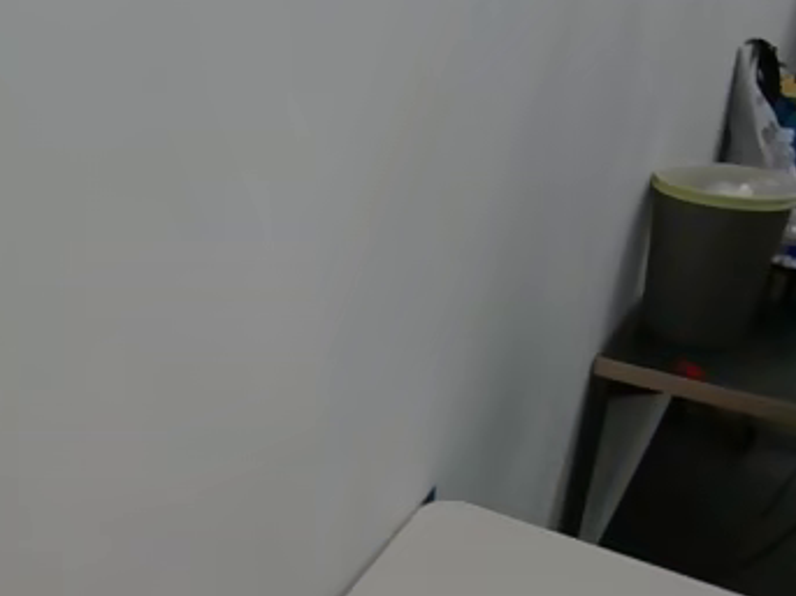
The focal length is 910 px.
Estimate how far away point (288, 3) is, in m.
0.435
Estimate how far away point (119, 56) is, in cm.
34.9
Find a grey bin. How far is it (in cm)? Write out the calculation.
Pixel: (713, 246)
Opposite edges: (712, 346), (727, 165)
Size in pixels = √((727 − 712)² + (346 − 165)²) = 182 px
Actual size ≈ 27.5 cm
Depth = focal length × actual size ÷ size in pixels = 910 × 27.5 ÷ 182 = 137.5 cm
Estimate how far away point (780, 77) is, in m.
1.973
